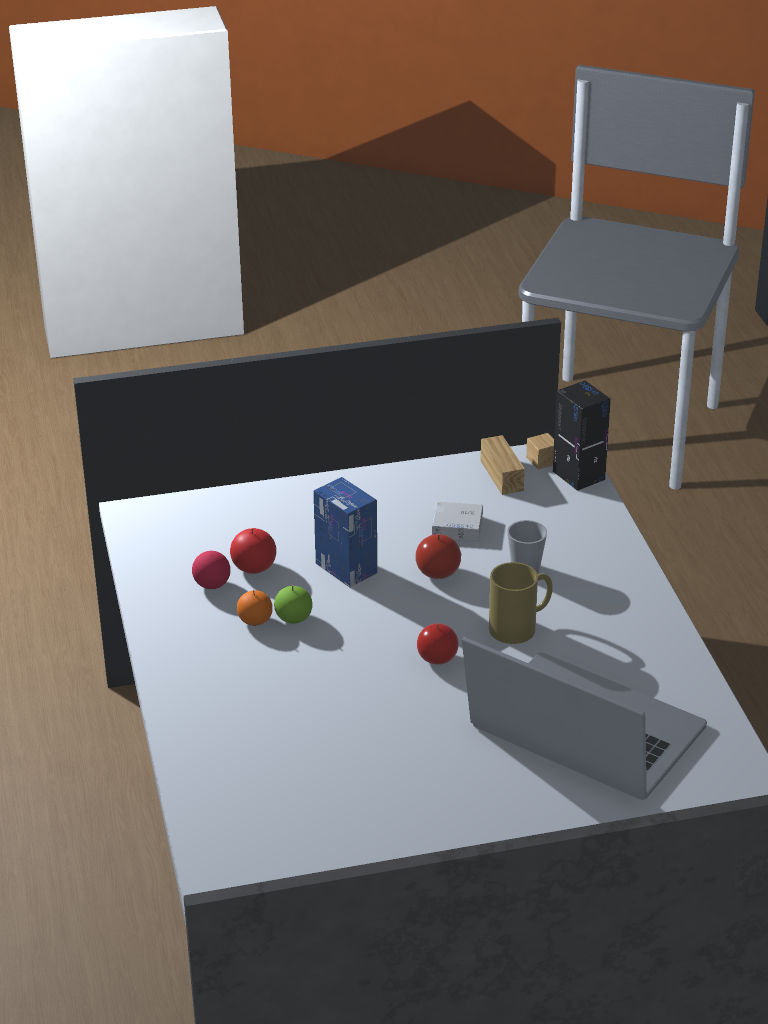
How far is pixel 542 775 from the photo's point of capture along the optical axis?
314.8 centimetres

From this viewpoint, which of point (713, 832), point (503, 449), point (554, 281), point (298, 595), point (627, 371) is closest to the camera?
point (713, 832)

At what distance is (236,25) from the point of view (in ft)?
20.307

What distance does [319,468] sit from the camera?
4.085 m

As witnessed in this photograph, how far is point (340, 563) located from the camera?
3.531 metres

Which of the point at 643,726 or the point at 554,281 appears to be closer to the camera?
the point at 643,726

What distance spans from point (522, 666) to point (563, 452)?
799mm

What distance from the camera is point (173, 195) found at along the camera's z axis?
5182mm

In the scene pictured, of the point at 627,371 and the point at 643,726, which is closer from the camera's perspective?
the point at 643,726

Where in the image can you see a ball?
[211, 569]

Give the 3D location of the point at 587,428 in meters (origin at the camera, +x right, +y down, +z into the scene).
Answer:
(0.369, -0.151, 3.704)

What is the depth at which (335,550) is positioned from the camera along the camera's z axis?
3.527 metres

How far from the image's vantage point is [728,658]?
4343mm

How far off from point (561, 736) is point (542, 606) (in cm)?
37.5

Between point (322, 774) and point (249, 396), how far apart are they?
40.48 inches

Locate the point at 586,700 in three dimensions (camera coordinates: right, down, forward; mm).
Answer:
(299, 278, 3019)

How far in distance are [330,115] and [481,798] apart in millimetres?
3555

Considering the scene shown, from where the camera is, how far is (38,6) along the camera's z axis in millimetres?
6408

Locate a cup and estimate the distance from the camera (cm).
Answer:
[527, 542], 350.5 cm
